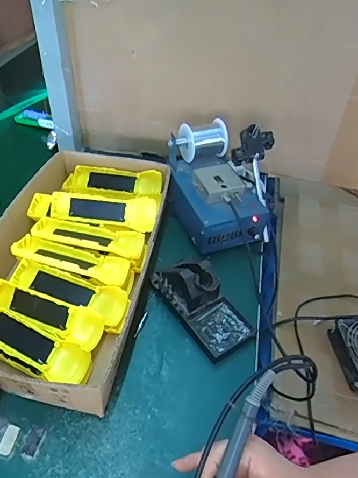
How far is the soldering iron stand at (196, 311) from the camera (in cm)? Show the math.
Opposite edges: (173, 266), (234, 350)
Actual span ≈ 14.2 cm
Apparent span = √((234 - 173)² + (350 - 266)²) = 104 px
Focal length ≈ 380 px
Depth = focal length × actual span / apparent span = 380 × 14.2 / 104 = 51.9 cm
